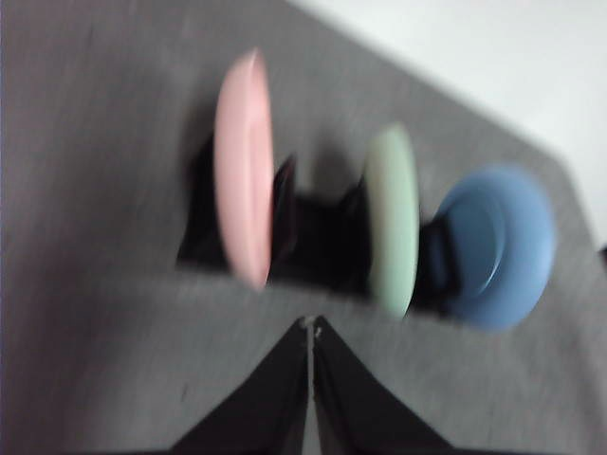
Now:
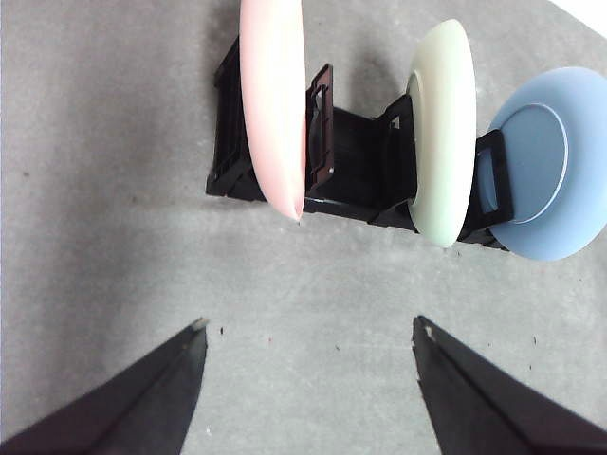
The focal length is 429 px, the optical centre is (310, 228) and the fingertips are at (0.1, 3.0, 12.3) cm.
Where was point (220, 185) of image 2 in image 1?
[189, 257]
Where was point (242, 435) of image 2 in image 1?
out of view
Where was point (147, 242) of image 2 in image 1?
[117, 306]
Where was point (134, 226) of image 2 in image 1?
[106, 291]
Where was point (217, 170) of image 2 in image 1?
[188, 243]
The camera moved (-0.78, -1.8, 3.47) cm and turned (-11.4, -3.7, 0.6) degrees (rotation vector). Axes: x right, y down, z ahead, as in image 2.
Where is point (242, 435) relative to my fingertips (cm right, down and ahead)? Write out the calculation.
In image 1: out of view, so can't triangulate
Estimated depth ≈ 33.2 cm
Right of the camera = (x - centre x) × depth / focal length = (242 - 310) × 33.2 / 429 = -5.3 cm
Down from the camera = (y - centre y) × depth / focal length = (435 - 228) × 33.2 / 429 = 16.0 cm
Offset = (right, down, depth) - fingertips = (-5.3, 16.0, 33.2) - (0.1, 3.0, 12.3) = (-5.4, 13.0, 20.9) cm
Between the fingers? no
